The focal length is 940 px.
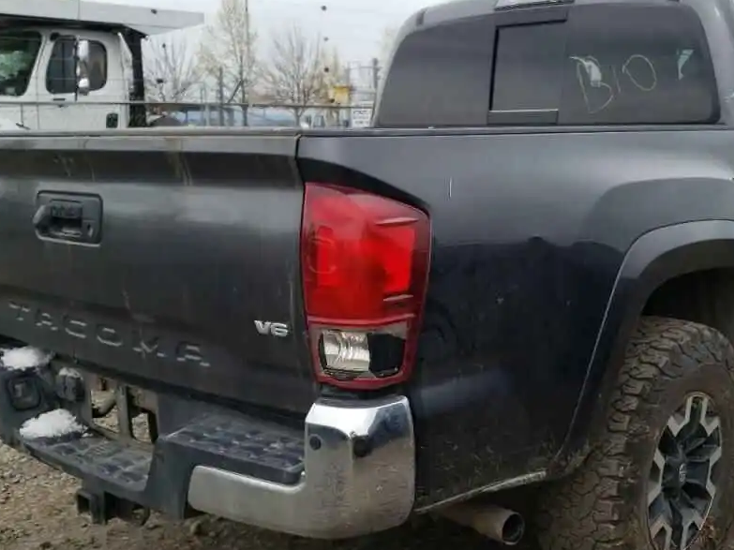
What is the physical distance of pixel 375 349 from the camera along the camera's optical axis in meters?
2.04

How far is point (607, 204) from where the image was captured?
246 centimetres

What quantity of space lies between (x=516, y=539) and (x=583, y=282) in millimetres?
703

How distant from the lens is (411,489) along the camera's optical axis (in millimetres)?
2121

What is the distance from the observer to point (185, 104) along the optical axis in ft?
36.6

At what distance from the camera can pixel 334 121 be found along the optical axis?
17.4 m

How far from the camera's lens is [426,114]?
13.8 ft

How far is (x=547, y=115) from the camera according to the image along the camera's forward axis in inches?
148

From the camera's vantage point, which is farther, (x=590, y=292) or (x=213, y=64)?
(x=213, y=64)

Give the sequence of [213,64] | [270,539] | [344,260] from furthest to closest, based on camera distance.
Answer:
[213,64] → [270,539] → [344,260]

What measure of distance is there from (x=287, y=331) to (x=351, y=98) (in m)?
27.7

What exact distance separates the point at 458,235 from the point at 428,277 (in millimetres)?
136

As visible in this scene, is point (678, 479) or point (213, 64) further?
point (213, 64)

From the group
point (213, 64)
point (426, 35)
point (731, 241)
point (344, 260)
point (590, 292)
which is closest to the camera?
point (344, 260)

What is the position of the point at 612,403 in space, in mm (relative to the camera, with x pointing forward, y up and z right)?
(2564, -359, 685)

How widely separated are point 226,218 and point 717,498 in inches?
70.5

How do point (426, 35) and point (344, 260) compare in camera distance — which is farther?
point (426, 35)

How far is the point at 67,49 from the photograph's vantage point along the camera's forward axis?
36.1 ft

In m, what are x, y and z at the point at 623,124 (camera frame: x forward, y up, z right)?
(3.46, 0.57, 0.96)

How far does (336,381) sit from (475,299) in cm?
39

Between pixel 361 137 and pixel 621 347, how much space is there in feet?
3.06

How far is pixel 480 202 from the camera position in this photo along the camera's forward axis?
2222 millimetres

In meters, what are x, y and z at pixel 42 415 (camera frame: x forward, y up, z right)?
(2.90, -0.42, -0.97)
